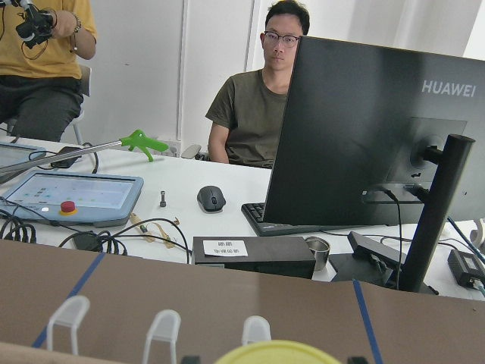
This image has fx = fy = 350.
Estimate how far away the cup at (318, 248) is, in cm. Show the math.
Actual size ≈ 6.4 cm
Edges: (315, 237), (324, 266)
Apparent size = √((324 - 315)² + (266 - 237)²) = 30 px
Depth = focal length · actual size / apparent size = 350 · 6.4 / 30 = 74.7 cm
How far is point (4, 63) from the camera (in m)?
1.443
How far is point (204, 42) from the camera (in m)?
2.210
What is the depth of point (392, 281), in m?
0.690
